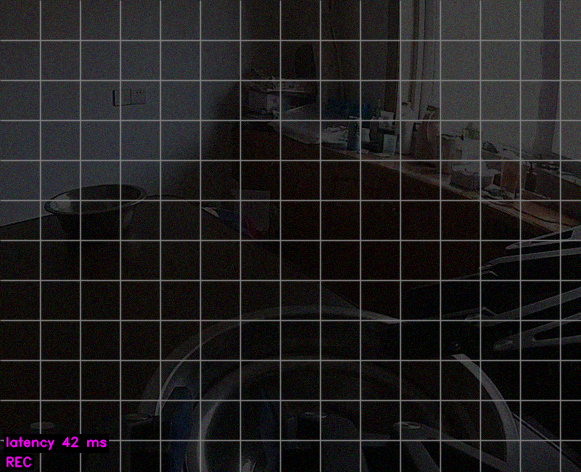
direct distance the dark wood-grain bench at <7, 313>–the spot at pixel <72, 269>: 9.4 cm
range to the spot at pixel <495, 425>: 15.2 cm
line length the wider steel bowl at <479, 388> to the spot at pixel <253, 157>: 198.5 cm
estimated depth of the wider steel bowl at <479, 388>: 16.9 cm
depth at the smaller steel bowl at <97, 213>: 42.1 cm
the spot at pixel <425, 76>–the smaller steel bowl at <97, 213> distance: 171.4 cm
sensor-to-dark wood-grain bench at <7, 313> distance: 29.8 cm
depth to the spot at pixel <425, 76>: 176.0 cm
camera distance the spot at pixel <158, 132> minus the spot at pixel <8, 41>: 57.1 cm
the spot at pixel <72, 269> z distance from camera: 38.5 cm
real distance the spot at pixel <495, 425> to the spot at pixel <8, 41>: 199.3 cm
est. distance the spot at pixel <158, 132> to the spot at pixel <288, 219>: 75.4 cm
